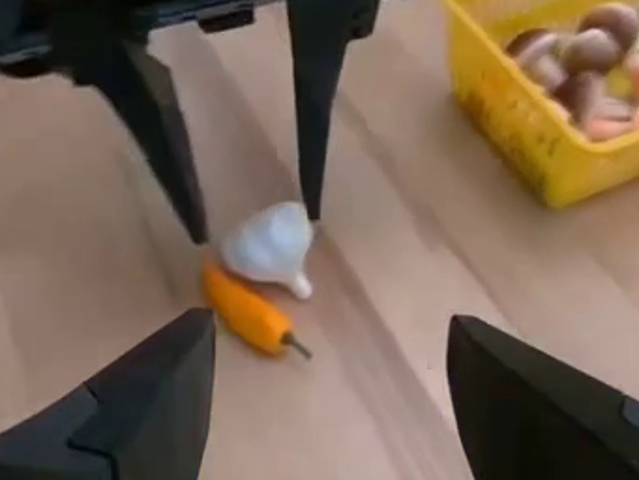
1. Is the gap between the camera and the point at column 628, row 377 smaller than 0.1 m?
No.
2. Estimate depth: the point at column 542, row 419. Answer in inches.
3.1
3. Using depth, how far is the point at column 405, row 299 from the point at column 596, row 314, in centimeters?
7.6
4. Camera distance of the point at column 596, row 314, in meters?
0.253
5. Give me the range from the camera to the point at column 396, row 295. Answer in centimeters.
25.7
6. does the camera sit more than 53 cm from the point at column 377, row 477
No.
